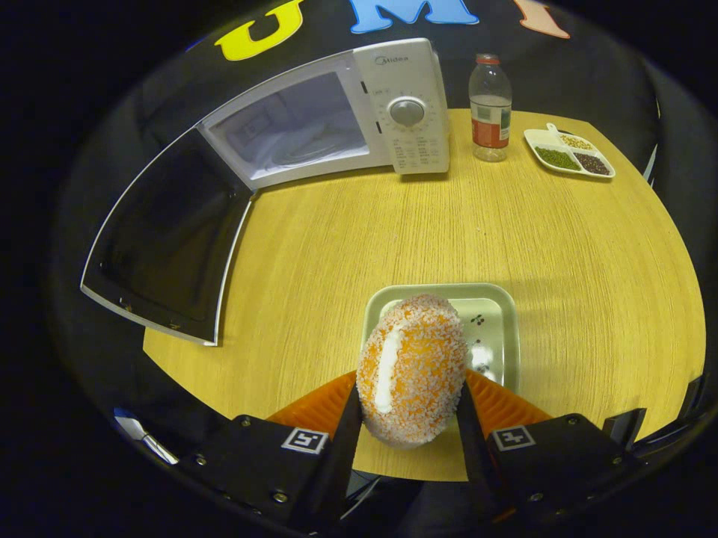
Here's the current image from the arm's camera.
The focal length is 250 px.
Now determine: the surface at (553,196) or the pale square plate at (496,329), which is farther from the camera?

The surface at (553,196)

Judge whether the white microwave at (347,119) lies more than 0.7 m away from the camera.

No

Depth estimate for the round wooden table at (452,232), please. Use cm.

Roughly 26.9 cm

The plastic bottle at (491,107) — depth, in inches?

Roughly 8.6 in

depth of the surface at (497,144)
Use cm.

Roughly 27.3 cm

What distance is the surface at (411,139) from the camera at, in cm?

Roughly 26.3 cm

